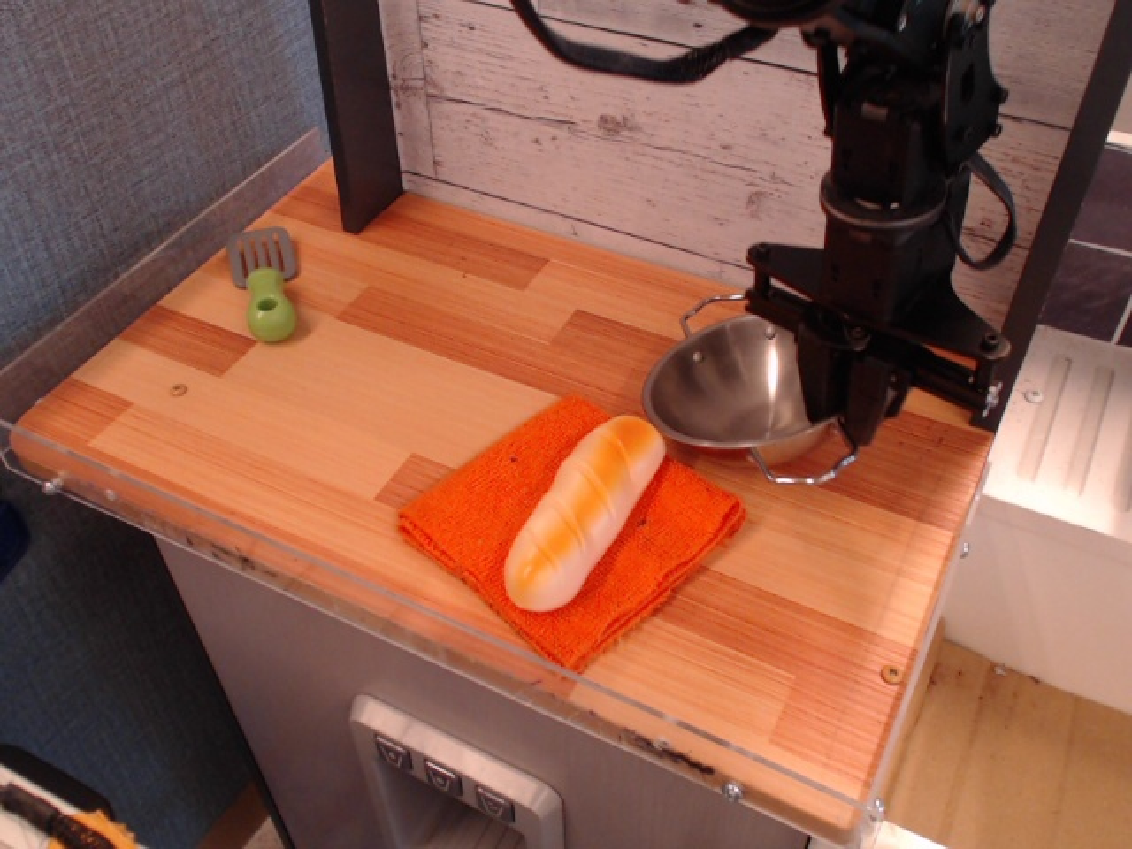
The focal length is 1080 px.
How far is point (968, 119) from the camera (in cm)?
32.6
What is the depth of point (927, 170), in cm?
34.0
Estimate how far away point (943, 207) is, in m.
0.365
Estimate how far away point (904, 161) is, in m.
0.330
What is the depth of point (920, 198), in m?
0.346
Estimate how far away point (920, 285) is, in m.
0.382
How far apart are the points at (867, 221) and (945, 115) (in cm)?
4.2
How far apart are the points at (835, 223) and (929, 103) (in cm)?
4.7
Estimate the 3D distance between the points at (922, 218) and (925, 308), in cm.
4.6
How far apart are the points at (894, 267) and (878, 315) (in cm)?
2.2
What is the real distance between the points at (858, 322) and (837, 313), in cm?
0.9
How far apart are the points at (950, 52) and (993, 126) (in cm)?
5.9
